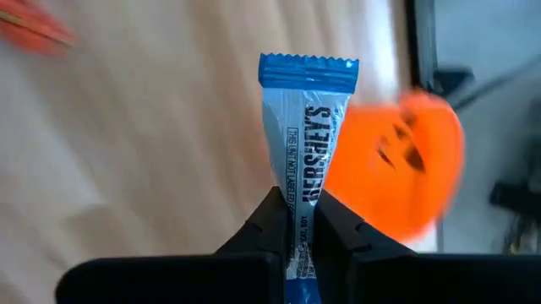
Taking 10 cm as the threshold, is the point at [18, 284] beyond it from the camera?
yes
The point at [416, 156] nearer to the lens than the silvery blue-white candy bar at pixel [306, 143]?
no
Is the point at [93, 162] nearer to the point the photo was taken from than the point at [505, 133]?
yes
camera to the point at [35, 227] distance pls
It's about 22 cm away.
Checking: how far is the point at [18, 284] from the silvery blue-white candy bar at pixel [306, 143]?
They're about 29 cm apart.
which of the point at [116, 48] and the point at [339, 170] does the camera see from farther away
I'd go with the point at [339, 170].
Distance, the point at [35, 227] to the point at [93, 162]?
The distance is about 7 cm.
